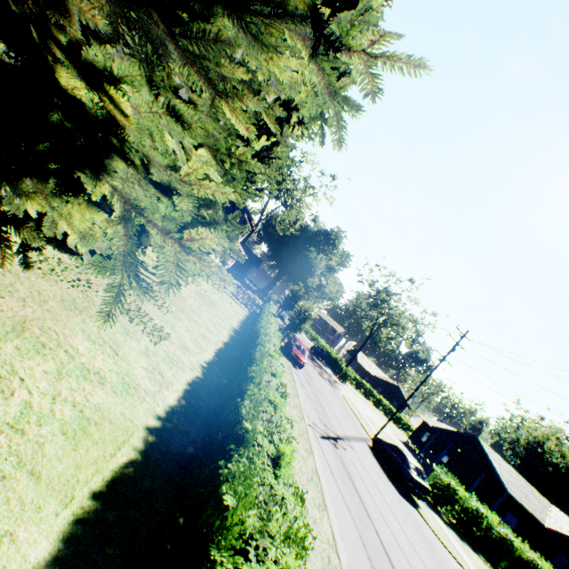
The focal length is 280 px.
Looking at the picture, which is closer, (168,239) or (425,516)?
(168,239)

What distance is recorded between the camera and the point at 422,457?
3341 cm

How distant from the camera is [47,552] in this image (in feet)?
9.88

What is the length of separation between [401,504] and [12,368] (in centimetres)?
1728

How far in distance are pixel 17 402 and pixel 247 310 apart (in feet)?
87.8

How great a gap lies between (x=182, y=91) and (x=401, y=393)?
72.5 m

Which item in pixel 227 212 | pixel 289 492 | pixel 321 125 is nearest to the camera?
pixel 289 492

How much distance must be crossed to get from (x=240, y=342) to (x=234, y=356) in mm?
3201

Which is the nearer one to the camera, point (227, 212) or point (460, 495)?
point (460, 495)

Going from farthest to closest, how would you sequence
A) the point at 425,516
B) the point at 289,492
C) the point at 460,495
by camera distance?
the point at 460,495
the point at 425,516
the point at 289,492

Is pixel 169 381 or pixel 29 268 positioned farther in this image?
pixel 169 381

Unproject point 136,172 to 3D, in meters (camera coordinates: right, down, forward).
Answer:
(-1.67, -1.26, 3.20)

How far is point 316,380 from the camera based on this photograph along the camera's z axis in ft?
87.2

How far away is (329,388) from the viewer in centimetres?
2944

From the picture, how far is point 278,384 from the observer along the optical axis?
7770mm

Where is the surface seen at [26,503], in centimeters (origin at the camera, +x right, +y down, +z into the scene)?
(-291, 247, 321)

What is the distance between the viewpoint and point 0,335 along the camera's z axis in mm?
4766

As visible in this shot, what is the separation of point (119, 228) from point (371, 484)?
1539 cm

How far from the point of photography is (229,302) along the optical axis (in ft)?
85.6

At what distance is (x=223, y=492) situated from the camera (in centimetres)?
342

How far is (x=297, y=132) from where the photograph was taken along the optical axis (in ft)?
45.0

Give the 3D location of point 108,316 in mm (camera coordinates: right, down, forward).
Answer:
(-1823, 326, 2939)

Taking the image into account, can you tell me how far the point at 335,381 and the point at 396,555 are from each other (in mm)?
29902
